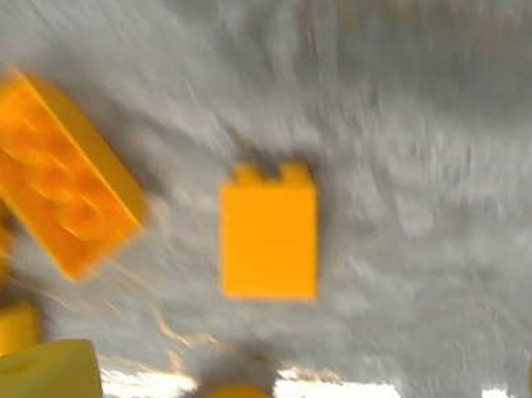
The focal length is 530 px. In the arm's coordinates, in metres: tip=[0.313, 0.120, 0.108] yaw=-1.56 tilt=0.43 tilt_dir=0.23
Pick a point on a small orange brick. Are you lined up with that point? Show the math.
Small orange brick: pixel (268, 233)
Going straight down, the gripper lands at: (339, 253)
Error right in the image ≈ -0.022 m
Error up in the image ≈ 0.010 m
Image right, in the arm's axes = (cos(yaw), sin(yaw)) = (cos(-1.56), sin(-1.56)) = (0.011, -1.000)
Image up, in the arm's axes = (-sin(yaw), cos(yaw)) = (1.000, 0.011)
Move = error right × image right + error up × image up = -0.022 × (0.011, -1.000) + 0.010 × (1.000, 0.011) = (0.010, 0.022) m
Goal = tip + move = (0.313, 0.120) + (0.010, 0.022) = (0.323, 0.142) m
Distance to move = √(0.010² + 0.022²) = 0.024 m
Lined up (within 0.02 m)? 0.024 ≥ 0.02, so no
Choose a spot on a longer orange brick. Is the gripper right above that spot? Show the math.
Longer orange brick: pixel (50, 171)
Going straight down, the gripper lands at: (339, 253)
Error right in the image ≈ -0.093 m
Error up in the image ≈ 0.031 m
Image right, in the arm's axes = (cos(yaw), sin(yaw)) = (cos(-1.56), sin(-1.56)) = (0.011, -1.000)
Image up, in the arm's axes = (-sin(yaw), cos(yaw)) = (1.000, 0.011)
Move = error right × image right + error up × image up = -0.093 × (0.011, -1.000) + 0.031 × (1.000, 0.011) = (0.030, 0.093) m
Goal = tip + move = (0.313, 0.120) + (0.030, 0.093) = (0.343, 0.213) m
Distance to move = √(0.030² + 0.093²) = 0.098 m
Lined up (within 0.02 m)? 0.098 ≥ 0.02, so no
